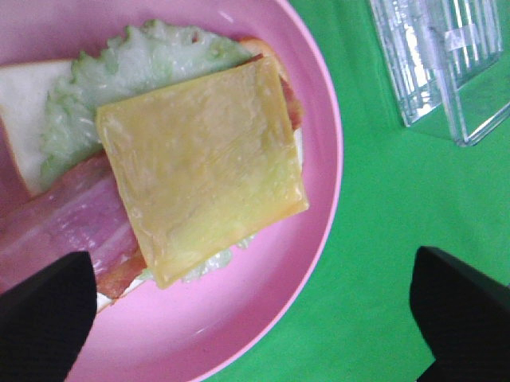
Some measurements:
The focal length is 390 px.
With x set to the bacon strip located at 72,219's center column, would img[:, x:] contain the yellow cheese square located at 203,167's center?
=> yes
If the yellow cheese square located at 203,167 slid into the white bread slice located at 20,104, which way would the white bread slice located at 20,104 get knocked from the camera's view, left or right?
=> left
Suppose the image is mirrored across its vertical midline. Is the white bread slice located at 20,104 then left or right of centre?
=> right
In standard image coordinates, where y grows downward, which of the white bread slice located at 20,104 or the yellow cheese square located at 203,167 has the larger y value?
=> the yellow cheese square
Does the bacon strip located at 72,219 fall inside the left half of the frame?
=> yes
